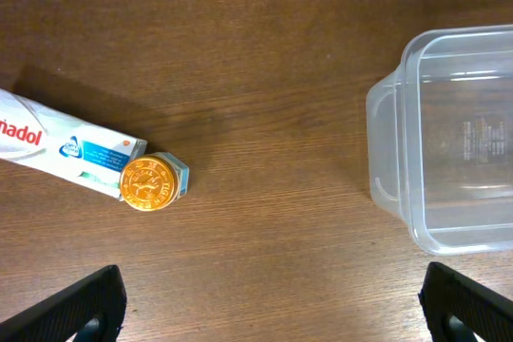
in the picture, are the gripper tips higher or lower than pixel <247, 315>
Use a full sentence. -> In the picture, the gripper tips appear higher than pixel <247, 315>.
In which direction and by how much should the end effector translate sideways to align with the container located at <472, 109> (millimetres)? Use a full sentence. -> With respect to the gripper tips, the lateral displacement of the container located at <472, 109> is 180 millimetres to the right.
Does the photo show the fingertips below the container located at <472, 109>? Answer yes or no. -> Yes.
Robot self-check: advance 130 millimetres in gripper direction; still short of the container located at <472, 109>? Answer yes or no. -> Yes
